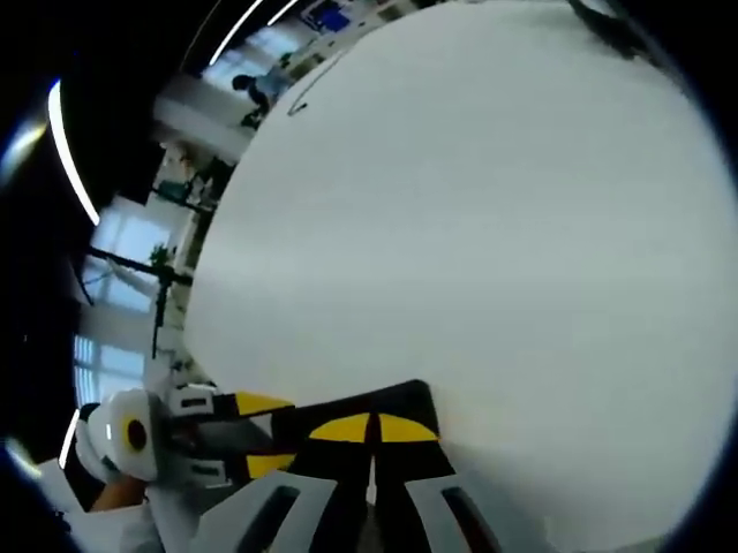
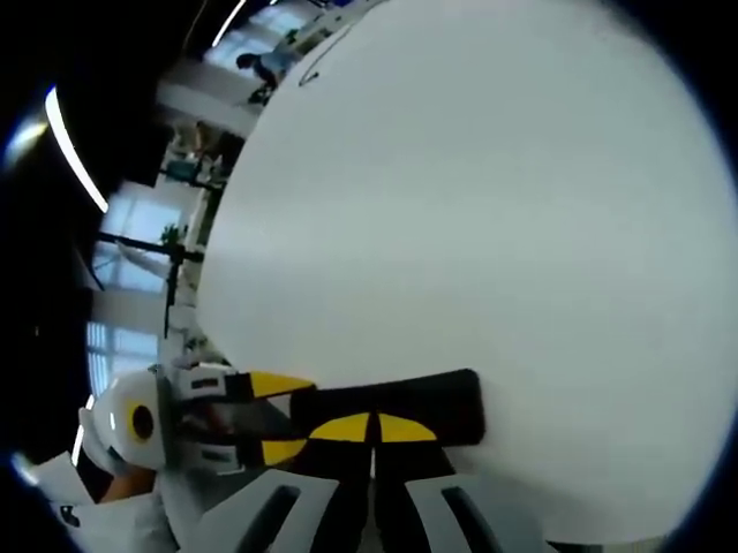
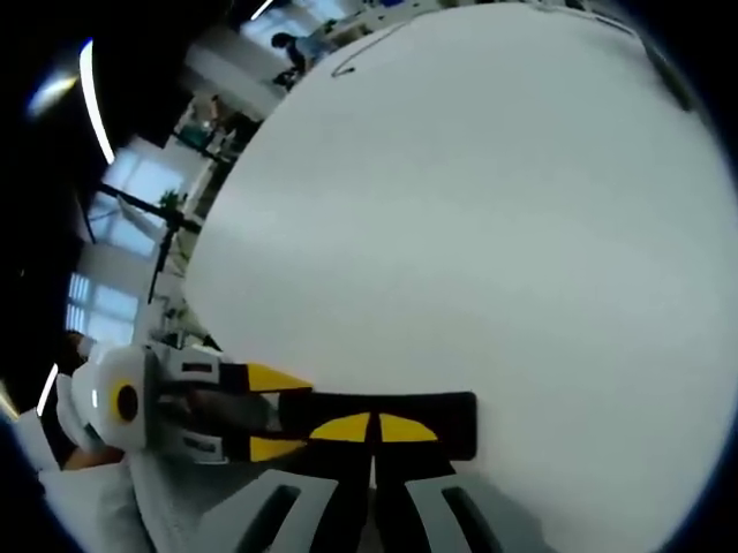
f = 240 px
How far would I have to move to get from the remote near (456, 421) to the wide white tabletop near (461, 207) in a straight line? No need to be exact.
13 cm

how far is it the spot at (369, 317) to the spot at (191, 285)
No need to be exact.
58 cm

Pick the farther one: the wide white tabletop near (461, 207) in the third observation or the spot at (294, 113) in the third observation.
the spot at (294, 113) in the third observation

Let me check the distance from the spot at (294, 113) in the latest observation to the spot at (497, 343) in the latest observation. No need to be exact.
64 cm

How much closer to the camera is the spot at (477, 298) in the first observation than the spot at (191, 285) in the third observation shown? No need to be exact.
38 cm

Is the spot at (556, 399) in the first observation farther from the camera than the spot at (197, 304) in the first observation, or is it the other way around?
the spot at (197, 304) in the first observation

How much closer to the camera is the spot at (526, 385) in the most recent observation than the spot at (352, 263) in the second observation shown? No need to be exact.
8 cm

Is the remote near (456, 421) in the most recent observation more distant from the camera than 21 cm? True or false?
false

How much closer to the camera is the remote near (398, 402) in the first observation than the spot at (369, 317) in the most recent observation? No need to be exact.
5 cm

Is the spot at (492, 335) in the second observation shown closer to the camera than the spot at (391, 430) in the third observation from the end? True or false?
false

